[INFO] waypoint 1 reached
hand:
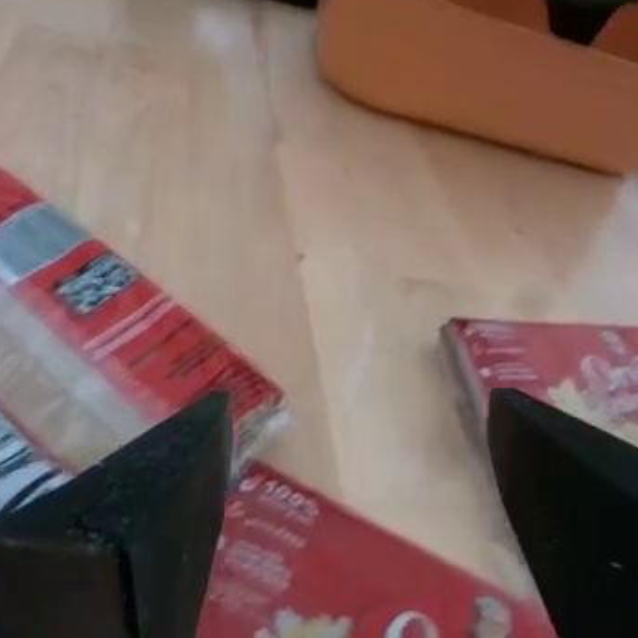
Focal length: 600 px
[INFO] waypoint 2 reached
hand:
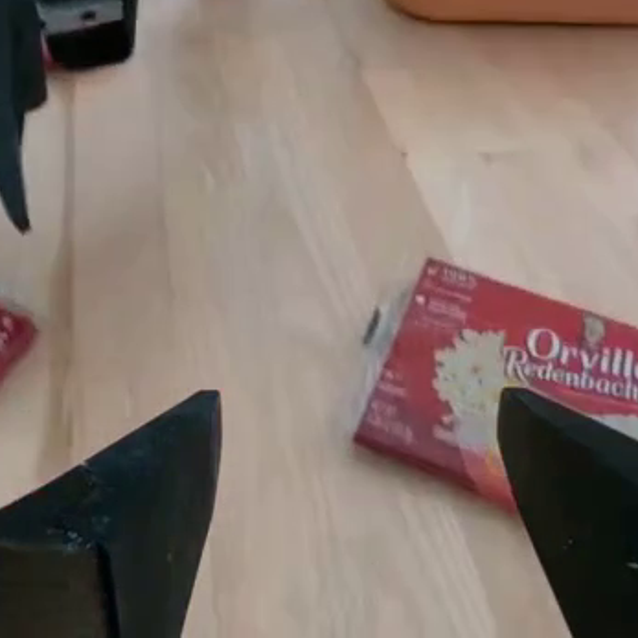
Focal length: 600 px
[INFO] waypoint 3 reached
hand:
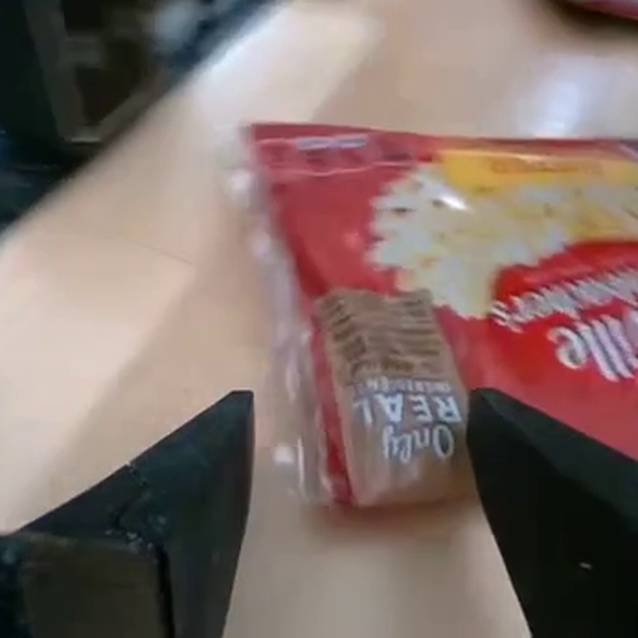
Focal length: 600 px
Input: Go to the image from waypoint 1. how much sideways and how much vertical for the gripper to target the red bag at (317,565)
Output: Left: 6 mm, down: 58 mm.
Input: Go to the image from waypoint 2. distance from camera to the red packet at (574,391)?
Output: Around 235 mm.
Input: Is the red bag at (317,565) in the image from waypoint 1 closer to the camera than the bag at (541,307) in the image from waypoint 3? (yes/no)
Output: No.
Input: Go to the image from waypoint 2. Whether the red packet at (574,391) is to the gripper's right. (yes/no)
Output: Yes.
